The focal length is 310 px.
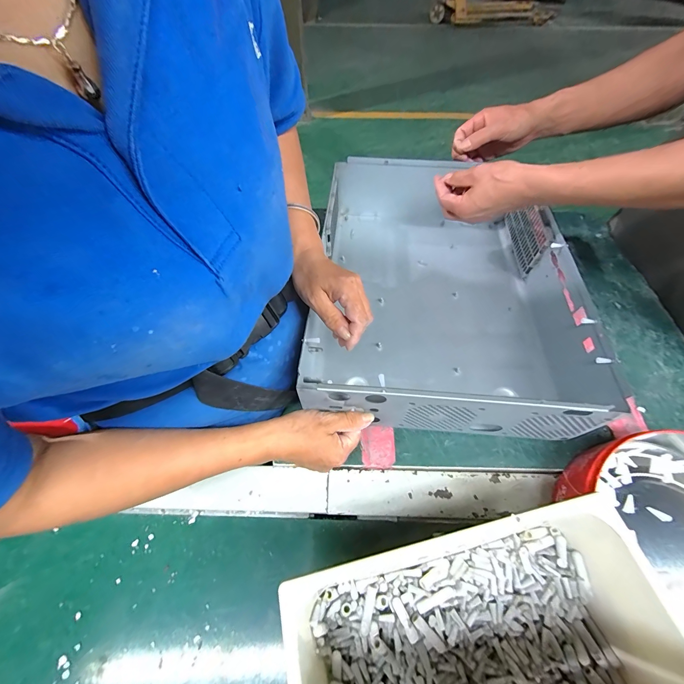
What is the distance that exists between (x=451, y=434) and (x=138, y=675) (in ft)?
1.278

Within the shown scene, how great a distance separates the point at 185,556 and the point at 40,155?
37.4 cm

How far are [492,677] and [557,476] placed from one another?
20.7 centimetres

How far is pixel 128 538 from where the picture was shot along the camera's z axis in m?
0.341

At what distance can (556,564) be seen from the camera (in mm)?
285

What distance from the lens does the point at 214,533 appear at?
34.6 cm

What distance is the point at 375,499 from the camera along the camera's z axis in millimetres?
354

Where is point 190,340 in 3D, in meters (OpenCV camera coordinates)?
(-0.096, -0.001, 0.195)

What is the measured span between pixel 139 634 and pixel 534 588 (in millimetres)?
373

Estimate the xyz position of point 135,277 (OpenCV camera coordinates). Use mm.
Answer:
(-102, -32, 153)

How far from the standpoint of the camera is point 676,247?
1.489 feet

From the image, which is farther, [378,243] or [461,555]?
[378,243]

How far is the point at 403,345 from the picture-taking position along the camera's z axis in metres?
0.456

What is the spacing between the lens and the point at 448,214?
0.481 m

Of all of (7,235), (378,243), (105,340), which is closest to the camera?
(7,235)

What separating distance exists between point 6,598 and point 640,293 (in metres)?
0.910

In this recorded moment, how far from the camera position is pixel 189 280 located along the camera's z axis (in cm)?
17.5

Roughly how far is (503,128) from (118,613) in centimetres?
80.0

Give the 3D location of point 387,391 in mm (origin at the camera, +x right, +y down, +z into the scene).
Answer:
(45, 49, 304)

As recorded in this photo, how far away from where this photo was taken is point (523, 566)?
0.282m

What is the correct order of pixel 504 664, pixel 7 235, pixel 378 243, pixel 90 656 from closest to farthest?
pixel 7 235, pixel 504 664, pixel 90 656, pixel 378 243

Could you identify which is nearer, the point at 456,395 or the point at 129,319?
the point at 129,319

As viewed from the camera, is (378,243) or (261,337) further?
(378,243)
